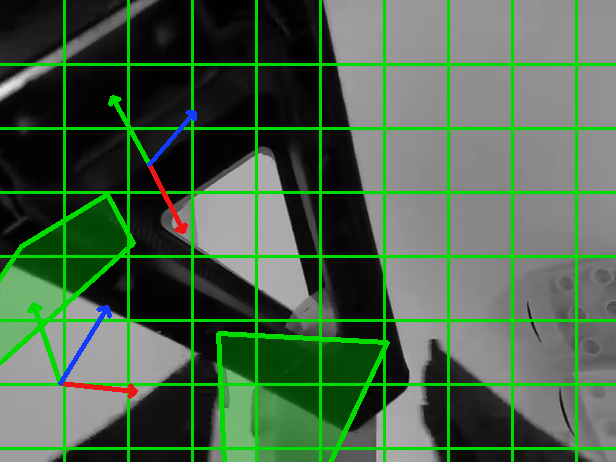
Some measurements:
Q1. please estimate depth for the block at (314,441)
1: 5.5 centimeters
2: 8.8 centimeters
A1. 2: 8.8 centimeters

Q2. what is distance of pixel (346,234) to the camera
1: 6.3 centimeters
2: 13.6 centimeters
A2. 1: 6.3 centimeters

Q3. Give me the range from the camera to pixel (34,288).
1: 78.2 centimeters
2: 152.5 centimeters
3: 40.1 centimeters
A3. 3: 40.1 centimeters

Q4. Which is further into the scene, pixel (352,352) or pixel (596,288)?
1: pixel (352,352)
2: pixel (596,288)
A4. 2: pixel (596,288)

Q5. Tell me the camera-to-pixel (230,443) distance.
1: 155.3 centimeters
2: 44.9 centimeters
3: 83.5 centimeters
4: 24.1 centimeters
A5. 2: 44.9 centimeters

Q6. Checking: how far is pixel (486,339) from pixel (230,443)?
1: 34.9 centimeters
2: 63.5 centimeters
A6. 1: 34.9 centimeters

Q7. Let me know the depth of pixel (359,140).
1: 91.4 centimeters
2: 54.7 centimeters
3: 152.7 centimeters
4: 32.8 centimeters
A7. 4: 32.8 centimeters

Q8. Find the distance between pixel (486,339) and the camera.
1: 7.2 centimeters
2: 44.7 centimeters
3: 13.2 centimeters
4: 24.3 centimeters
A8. 4: 24.3 centimeters

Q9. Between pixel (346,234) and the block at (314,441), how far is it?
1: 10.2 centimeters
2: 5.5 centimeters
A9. 2: 5.5 centimeters

